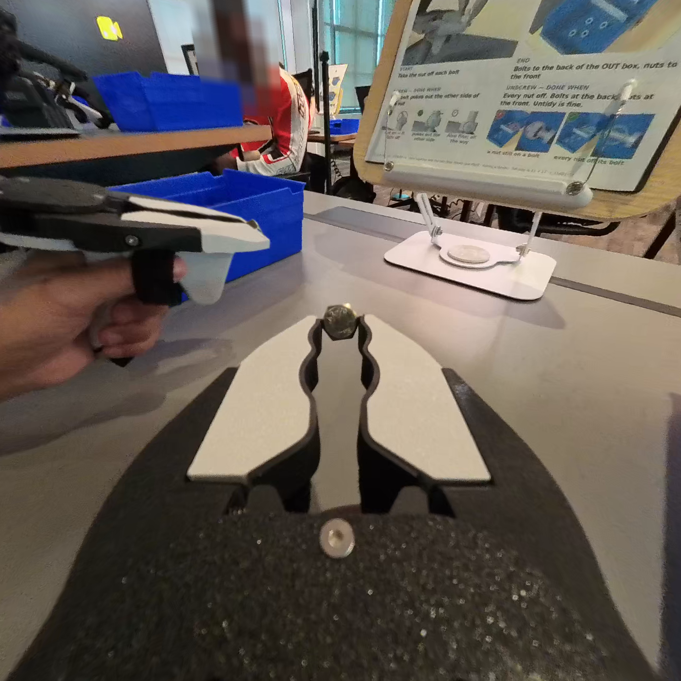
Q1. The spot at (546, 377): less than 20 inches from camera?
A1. Yes.

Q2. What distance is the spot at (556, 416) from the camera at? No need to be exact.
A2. 9 inches.

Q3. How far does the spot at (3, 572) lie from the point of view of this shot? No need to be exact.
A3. 6 inches.

